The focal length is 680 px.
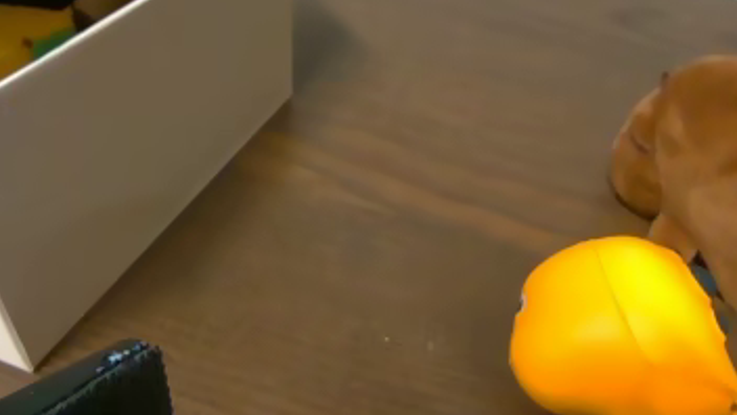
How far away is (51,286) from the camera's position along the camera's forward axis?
0.247 m

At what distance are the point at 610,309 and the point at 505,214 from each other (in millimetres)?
117

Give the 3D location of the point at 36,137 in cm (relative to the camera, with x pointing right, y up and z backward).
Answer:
(-9.6, 2.1, -21.6)

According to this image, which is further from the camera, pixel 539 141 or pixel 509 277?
pixel 539 141

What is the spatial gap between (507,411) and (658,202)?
0.121 meters

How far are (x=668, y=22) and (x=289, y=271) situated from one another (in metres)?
0.347

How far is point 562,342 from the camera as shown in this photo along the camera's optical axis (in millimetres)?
209

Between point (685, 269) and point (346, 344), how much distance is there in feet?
0.414

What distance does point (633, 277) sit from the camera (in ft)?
0.679

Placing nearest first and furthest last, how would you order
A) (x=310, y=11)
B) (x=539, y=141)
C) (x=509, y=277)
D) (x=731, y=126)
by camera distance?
(x=731, y=126)
(x=509, y=277)
(x=539, y=141)
(x=310, y=11)

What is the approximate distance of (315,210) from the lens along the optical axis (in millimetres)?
314

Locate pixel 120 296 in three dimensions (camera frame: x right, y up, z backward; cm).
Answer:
(-9.2, -3.3, -27.9)

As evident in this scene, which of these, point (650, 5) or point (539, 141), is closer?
point (539, 141)

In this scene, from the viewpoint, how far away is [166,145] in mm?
275

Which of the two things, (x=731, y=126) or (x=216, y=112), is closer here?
(x=731, y=126)

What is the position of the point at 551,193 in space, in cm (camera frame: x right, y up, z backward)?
(9.0, 0.6, -32.6)

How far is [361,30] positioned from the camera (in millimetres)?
430

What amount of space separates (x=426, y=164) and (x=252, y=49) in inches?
3.87

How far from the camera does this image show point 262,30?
312mm

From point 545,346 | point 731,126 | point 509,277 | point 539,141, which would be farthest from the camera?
point 539,141

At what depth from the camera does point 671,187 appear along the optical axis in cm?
27.4

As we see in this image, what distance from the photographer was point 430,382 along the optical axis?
25.2cm

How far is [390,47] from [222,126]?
14.4 cm
